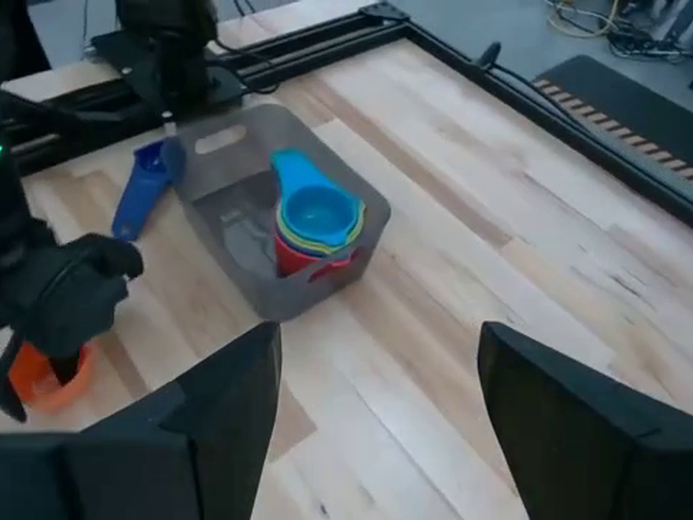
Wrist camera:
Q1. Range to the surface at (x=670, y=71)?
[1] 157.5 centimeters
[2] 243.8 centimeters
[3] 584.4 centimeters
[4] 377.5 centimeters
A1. 2

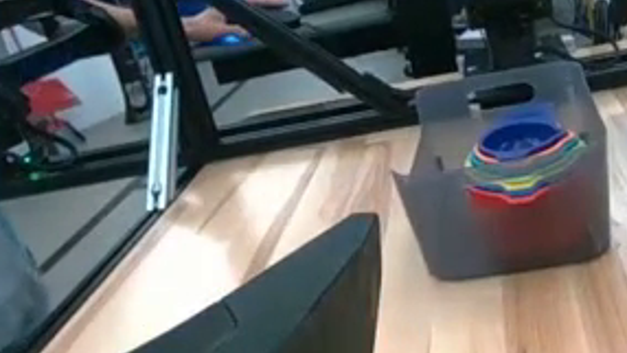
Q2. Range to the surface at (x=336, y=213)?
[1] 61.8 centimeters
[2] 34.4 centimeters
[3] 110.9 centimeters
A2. 1

